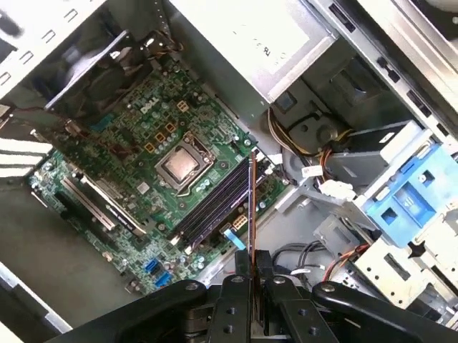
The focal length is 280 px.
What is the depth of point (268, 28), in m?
0.227
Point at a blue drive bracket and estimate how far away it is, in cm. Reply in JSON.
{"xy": [422, 189], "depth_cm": 22.6}
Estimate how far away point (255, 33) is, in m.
0.227
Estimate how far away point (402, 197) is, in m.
0.231
